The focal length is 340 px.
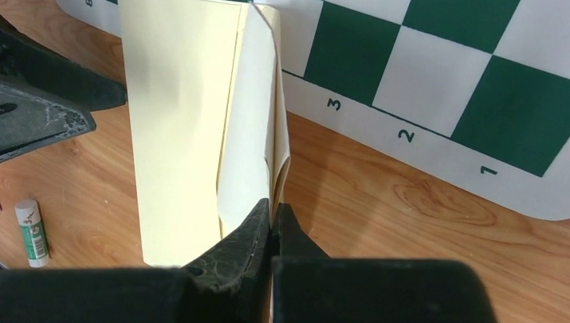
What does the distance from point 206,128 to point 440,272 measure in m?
0.196

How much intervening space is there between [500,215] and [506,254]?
0.019 metres

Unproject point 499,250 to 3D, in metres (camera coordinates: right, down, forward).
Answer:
(0.098, 0.041, 0.153)

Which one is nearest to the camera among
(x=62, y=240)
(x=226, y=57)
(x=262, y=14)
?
(x=262, y=14)

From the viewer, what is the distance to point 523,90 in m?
0.129

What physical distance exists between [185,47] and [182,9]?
21 millimetres

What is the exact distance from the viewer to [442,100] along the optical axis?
0.144 metres

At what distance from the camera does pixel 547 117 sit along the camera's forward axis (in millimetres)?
128

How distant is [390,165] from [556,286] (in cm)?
8.8

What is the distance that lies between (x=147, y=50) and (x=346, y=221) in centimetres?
16.3

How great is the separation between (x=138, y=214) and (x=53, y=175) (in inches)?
4.78

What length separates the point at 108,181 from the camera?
292 millimetres

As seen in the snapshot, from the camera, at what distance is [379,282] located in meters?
0.032

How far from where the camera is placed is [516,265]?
15.1cm

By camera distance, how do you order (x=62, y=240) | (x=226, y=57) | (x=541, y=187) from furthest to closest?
(x=62, y=240) > (x=226, y=57) > (x=541, y=187)

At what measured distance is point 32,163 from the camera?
35.3 cm

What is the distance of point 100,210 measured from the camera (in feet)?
1.035

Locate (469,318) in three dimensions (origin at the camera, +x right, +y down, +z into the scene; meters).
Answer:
(0.016, 0.014, 0.030)

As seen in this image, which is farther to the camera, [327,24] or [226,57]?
[226,57]

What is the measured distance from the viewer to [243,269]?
0.253 ft

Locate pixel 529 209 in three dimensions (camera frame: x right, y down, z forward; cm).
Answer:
(10.3, 2.0, 14.1)

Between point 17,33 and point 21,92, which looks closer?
point 21,92

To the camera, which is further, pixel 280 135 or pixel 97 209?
pixel 97 209
